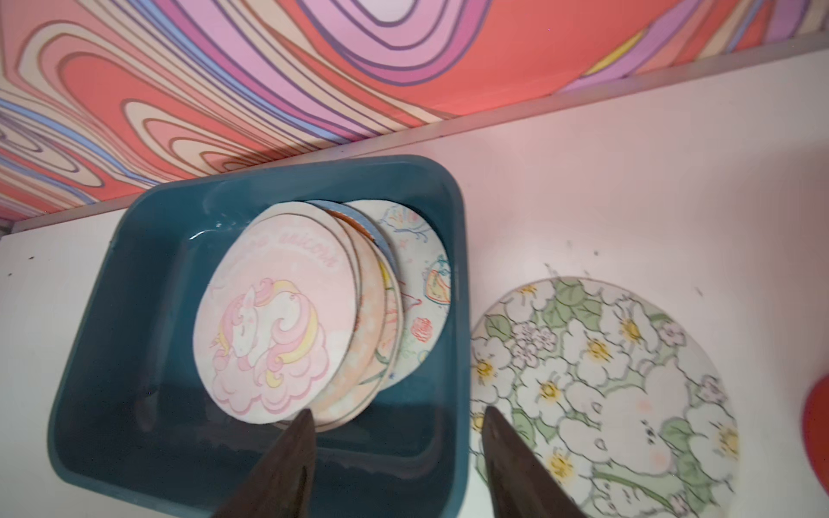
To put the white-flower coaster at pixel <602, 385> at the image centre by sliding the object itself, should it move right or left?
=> left
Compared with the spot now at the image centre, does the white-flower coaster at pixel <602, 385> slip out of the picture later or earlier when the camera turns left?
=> earlier
